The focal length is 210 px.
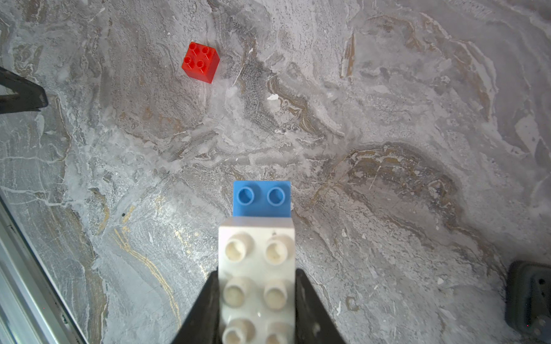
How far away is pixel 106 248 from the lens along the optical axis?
0.753 ft

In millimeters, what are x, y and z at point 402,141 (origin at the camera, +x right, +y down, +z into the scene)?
(133, -31, 231)

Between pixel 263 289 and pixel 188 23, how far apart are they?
29.7cm

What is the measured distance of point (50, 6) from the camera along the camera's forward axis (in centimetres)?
26.0

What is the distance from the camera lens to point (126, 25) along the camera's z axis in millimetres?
253

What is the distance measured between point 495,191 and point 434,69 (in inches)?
5.11

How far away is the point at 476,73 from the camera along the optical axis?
9.24 inches

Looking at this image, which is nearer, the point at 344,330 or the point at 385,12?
the point at 344,330

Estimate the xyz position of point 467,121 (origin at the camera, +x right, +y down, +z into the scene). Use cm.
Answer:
(19.6, -4.9, 23.1)

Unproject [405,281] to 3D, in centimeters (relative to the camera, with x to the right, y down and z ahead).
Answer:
(12.7, 10.0, 22.0)

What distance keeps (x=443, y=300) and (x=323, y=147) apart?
0.586ft

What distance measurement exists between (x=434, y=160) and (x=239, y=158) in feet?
0.674

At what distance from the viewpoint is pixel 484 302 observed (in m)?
0.217

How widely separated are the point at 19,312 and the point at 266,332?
349 millimetres

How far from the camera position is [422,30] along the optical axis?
0.788 ft

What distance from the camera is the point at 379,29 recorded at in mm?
242

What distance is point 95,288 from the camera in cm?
22.6

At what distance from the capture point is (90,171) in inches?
9.36

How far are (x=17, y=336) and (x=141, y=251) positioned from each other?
0.178 metres

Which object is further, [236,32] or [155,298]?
[236,32]
